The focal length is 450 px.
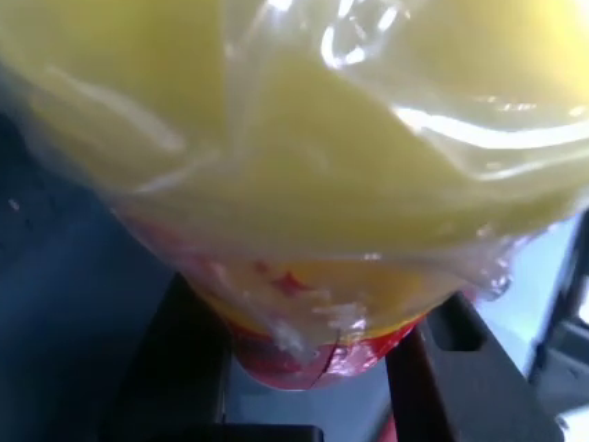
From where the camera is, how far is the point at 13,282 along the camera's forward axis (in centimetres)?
31.8

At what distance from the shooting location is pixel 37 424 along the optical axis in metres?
0.267

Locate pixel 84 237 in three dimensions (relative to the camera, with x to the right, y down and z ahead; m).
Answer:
(-0.163, 0.013, 0.342)

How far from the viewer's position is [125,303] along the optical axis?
1.037ft

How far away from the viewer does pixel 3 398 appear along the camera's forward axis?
27.5 centimetres

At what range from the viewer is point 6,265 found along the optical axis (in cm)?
32.3

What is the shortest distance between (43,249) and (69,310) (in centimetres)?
5.7

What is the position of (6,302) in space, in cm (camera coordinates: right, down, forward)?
(-20.7, 5.8, 31.0)

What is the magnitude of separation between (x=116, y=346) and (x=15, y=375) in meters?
0.067

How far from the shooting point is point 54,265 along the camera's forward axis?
328 millimetres

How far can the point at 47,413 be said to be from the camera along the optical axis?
0.271 meters

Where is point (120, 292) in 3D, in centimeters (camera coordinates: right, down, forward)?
(-12.7, 5.2, 32.0)

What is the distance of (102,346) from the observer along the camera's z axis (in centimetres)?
29.8

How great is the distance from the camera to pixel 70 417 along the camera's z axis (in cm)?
27.1
